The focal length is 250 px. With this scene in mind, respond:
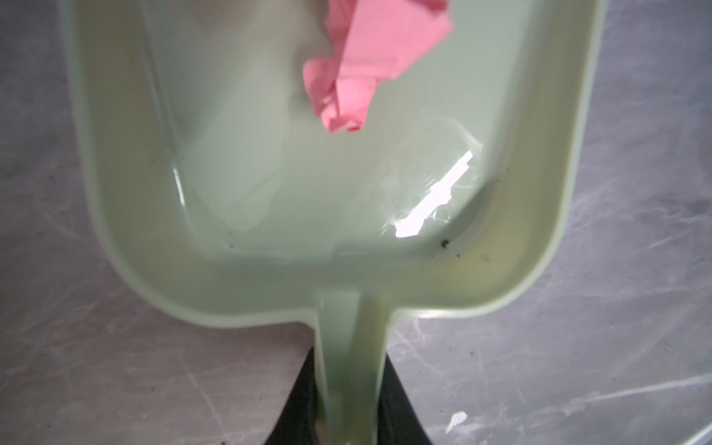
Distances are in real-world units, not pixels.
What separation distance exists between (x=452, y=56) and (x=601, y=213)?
8.3cm

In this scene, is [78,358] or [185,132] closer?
[185,132]

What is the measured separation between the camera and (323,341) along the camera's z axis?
70mm

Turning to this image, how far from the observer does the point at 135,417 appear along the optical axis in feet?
0.34

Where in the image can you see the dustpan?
(134,231)

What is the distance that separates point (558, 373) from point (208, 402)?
0.16m

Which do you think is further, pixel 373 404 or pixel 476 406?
pixel 476 406

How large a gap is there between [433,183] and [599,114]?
0.203 ft

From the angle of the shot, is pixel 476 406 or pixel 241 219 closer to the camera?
pixel 241 219

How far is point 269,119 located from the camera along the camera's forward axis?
7.6cm

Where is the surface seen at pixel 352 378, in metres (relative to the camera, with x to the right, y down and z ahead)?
(0.001, 0.043, 0.071)

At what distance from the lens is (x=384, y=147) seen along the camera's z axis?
0.266 ft

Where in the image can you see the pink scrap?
(366, 69)

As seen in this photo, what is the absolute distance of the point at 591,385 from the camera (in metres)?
0.12

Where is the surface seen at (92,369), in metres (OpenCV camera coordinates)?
(-0.100, 0.056, 0.098)

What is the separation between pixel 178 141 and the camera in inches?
2.98

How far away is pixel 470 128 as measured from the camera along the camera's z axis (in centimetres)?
8.2

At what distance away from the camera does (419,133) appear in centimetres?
8.1

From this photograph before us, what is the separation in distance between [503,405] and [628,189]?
103mm
